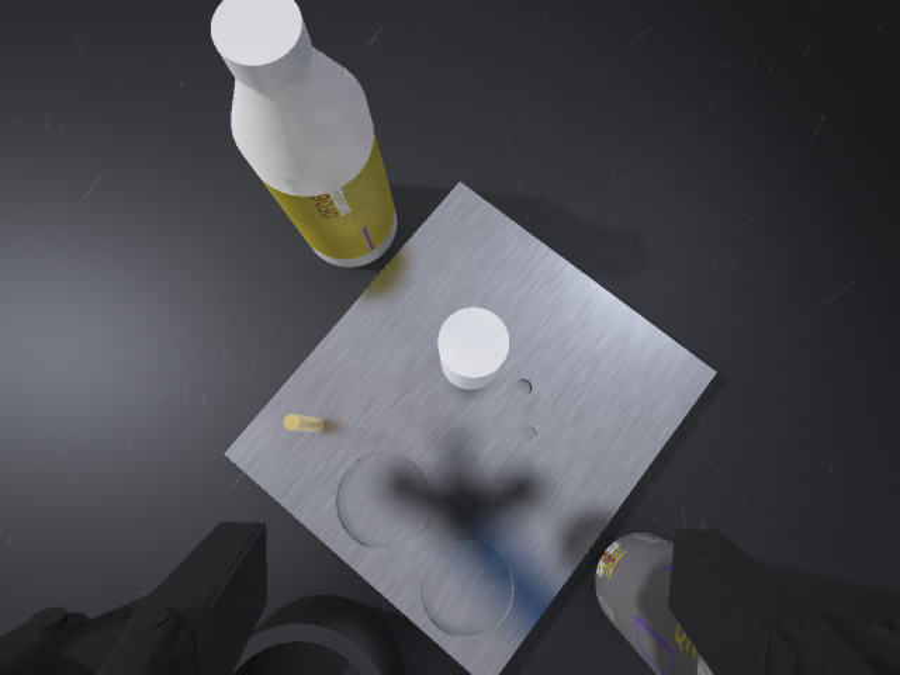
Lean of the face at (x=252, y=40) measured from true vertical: 90°
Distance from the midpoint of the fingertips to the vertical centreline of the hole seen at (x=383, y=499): 1.7 inches
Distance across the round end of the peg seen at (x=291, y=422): 0.3 inches
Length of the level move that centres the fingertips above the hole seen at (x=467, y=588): 2.0 inches
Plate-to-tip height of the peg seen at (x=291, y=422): 1.9 inches
